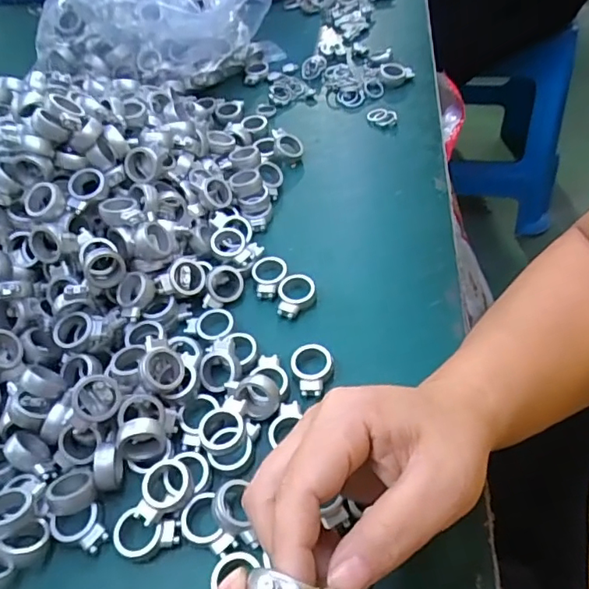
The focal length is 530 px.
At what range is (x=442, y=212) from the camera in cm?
41.4

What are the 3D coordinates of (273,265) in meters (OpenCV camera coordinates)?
(-0.016, -0.022, 0.391)

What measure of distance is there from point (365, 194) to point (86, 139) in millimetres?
216

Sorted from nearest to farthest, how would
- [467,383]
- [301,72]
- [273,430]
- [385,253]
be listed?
[467,383] → [273,430] → [385,253] → [301,72]

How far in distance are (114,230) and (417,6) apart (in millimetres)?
451

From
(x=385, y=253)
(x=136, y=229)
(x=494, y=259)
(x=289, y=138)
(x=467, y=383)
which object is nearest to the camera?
(x=467, y=383)

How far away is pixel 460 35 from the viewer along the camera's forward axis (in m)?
0.812

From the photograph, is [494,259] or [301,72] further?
[494,259]

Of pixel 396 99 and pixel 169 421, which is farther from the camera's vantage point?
pixel 396 99

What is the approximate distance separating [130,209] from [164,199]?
0.107 ft

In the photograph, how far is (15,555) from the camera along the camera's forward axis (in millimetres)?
265

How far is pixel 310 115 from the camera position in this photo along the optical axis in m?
0.508

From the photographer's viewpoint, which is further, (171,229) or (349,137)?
(349,137)

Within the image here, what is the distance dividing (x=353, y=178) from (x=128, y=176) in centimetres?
18.2

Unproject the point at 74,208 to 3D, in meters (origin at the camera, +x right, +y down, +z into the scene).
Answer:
(-0.150, -0.059, 0.363)

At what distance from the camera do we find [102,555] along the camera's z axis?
0.279 metres

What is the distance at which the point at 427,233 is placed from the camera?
15.82 inches

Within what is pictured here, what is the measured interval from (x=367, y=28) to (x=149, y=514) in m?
0.532

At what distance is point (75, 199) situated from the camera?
36.2cm

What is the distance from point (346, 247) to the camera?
0.405m

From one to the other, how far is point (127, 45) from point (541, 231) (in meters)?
1.092

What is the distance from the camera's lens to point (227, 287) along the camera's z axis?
0.385m

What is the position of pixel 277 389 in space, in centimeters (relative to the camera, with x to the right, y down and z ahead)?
(-1.0, 5.6, 31.4)
